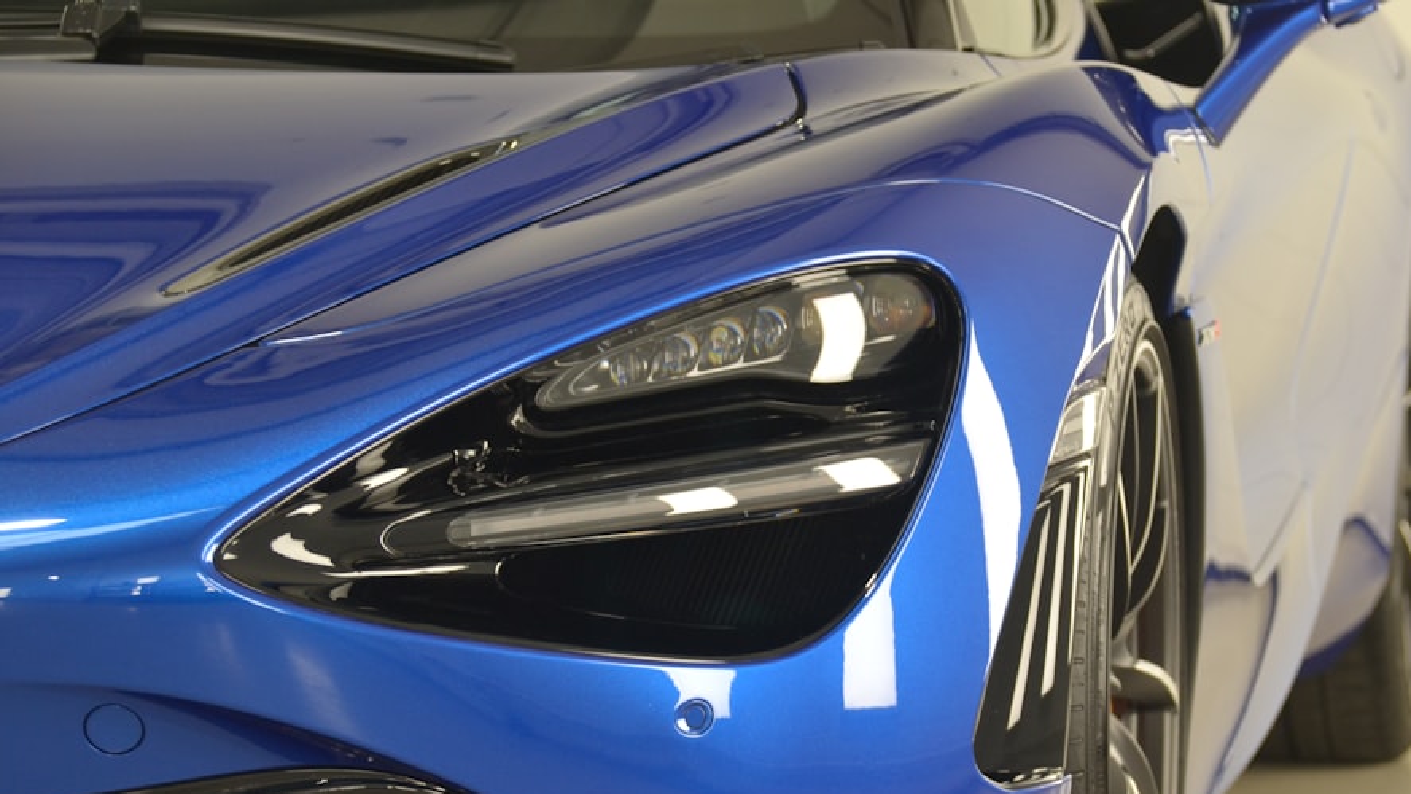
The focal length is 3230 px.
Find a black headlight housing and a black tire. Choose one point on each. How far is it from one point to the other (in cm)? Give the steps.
Black headlight housing: at (643, 479), depth ≈ 207.0 cm
Black tire: at (1405, 608), depth ≈ 394.5 cm
Gap in the image plane ≈ 85.2 cm
Depth gap = 394.5 - 207.0 = 187.5 cm
Distance = √(gap in the image plane² + depth gap²) = √(85.2² + 187.5²) = 205.9 cm
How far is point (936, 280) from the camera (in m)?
2.127
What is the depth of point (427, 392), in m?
2.046
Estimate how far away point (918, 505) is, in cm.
207.3
